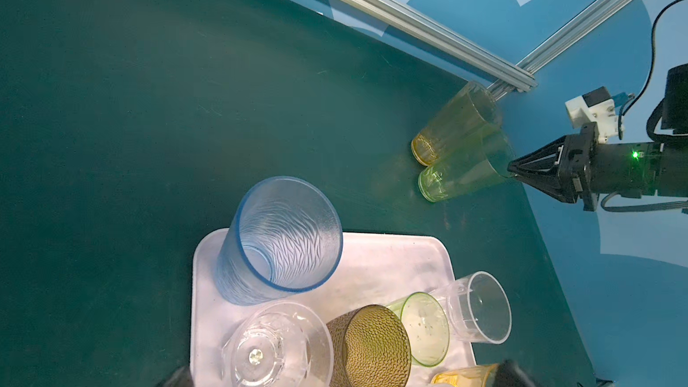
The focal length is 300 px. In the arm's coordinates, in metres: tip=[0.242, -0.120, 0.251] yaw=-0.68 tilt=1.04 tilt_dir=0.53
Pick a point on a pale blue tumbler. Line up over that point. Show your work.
Pale blue tumbler: pixel (283, 208)
Going straight down, the gripper lands at: (225, 374)
Offset right in the picture: about 0.022 m
Offset up in the picture: about 0.117 m
Picture right, in the arm's axes = (cos(yaw), sin(yaw)) = (cos(-0.68), sin(-0.68)) = (0.778, -0.629)
Picture up, in the arm's axes = (-sin(yaw), cos(yaw)) = (0.629, 0.778)
Move = offset right * picture right + offset up * picture up = 0.022 * (0.778, -0.629) + 0.117 * (0.629, 0.778) = (0.091, 0.077) m
Target = tip + move = (0.242, -0.120) + (0.091, 0.077) = (0.333, -0.043) m
Length of the move = sqrt(0.091^2 + 0.077^2) = 0.119 m
Lined up already (within 0.02 m)? 0.119 >= 0.02, so no
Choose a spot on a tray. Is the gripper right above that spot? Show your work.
Tray: pixel (389, 265)
Going straight down, the gripper lands at: (225, 374)
Offset right in the picture: about 0.221 m
Offset up in the picture: about 0.123 m
Picture right, in the arm's axes = (cos(yaw), sin(yaw)) = (cos(-0.68), sin(-0.68)) = (0.778, -0.629)
Picture up, in the arm's axes = (-sin(yaw), cos(yaw)) = (0.629, 0.778)
Move = offset right * picture right + offset up * picture up = 0.221 * (0.778, -0.629) + 0.123 * (0.629, 0.778) = (0.249, -0.043) m
Target = tip + move = (0.242, -0.120) + (0.249, -0.043) = (0.491, -0.163) m
Length of the move = sqrt(0.249^2 + (-0.043)^2) = 0.253 m
Lined up (within 0.02 m)? 0.253 >= 0.02, so no
